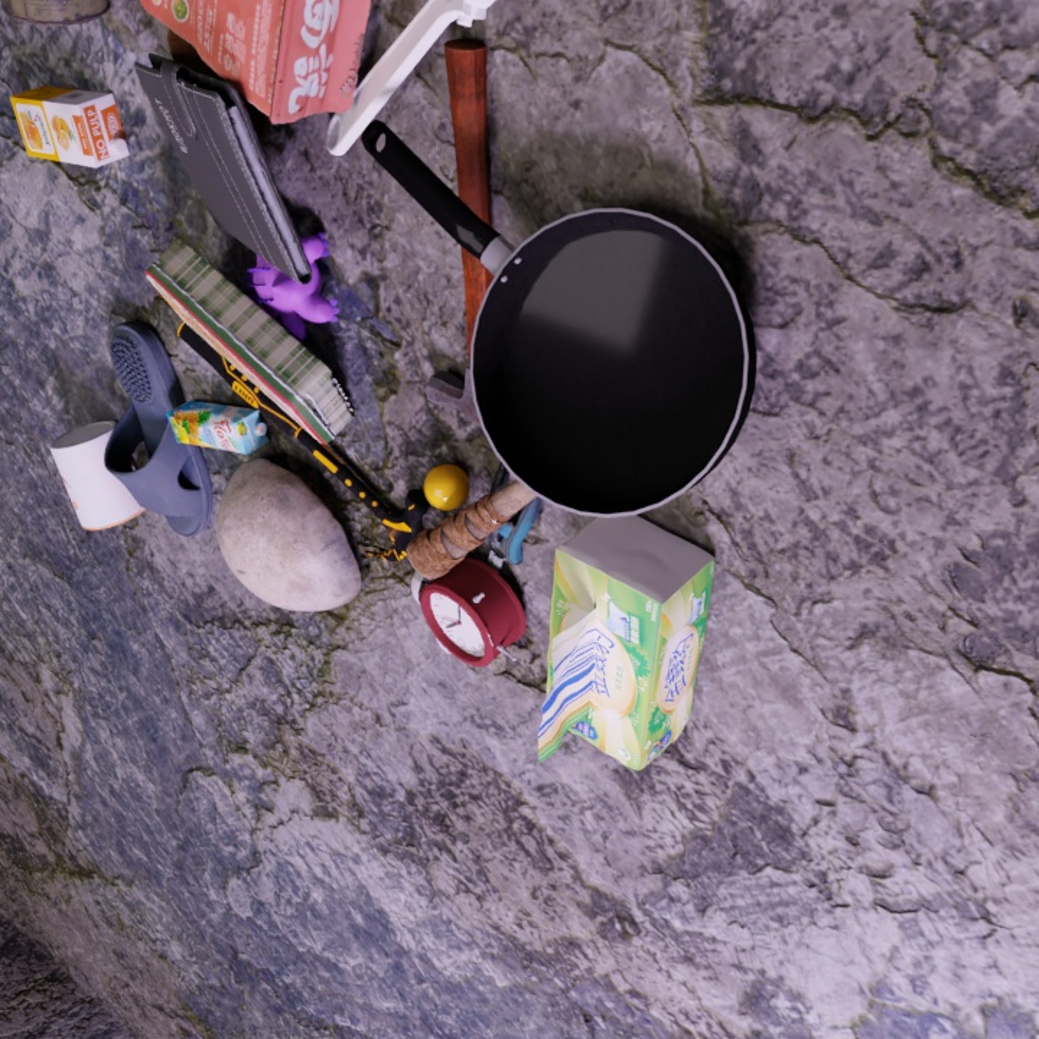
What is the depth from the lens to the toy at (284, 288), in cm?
114.7
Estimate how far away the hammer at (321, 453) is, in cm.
127.2
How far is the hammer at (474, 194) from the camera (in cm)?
99.3
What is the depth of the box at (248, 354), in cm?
119.4
